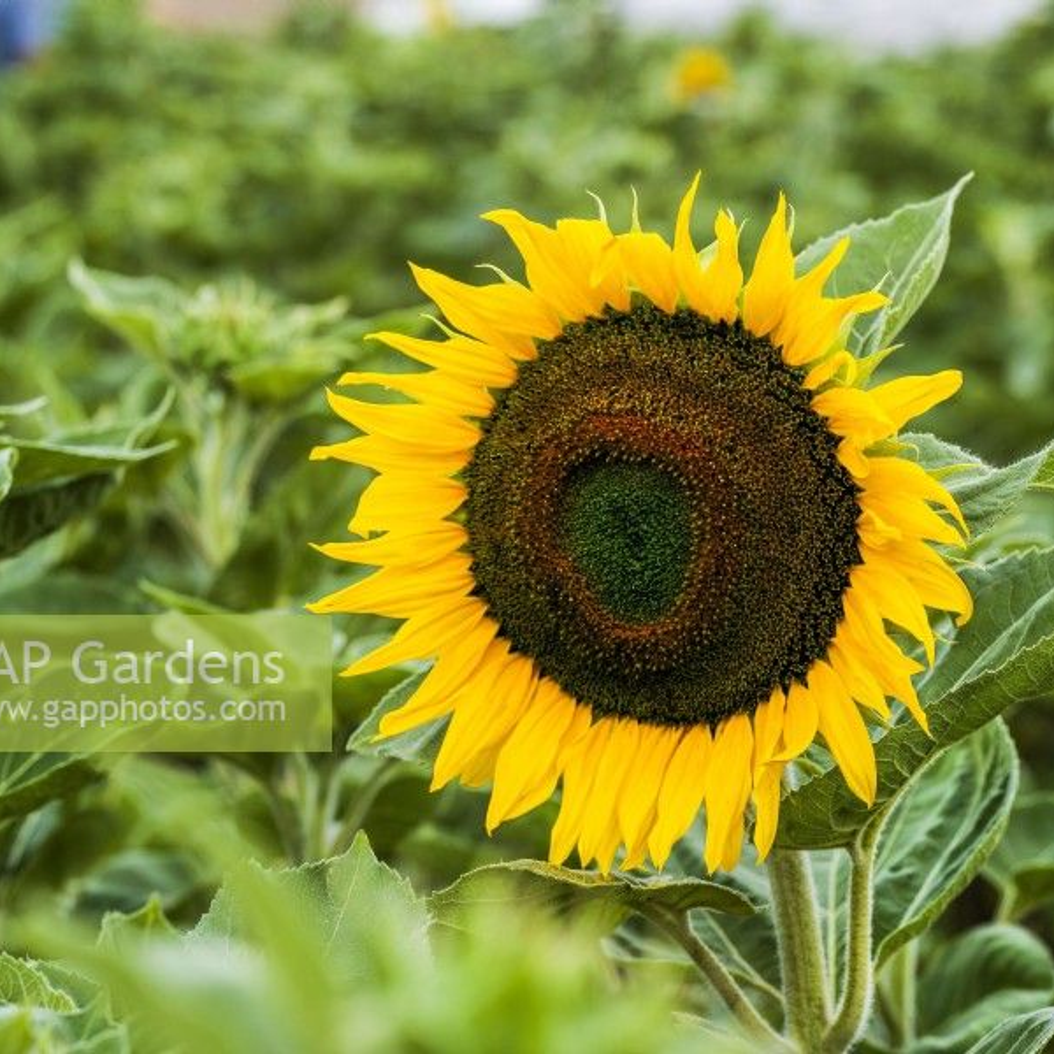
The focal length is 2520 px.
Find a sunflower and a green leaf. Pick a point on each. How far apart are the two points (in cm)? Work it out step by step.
Sunflower: at (645, 533), depth ~ 78.1 cm
Green leaf: at (1016, 654), depth ~ 70.6 cm
Offset across the image ~ 10.8 cm
Depth offset = 78.1 - 70.6 = 7.5 cm
Distance = sqrt(offset across the image**2 + depth offset**2) = sqrt(10.8**2 + 7.5**2) = 13.1 cm
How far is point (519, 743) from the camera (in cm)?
78.8
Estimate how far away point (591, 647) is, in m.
0.788
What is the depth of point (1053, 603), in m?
0.759
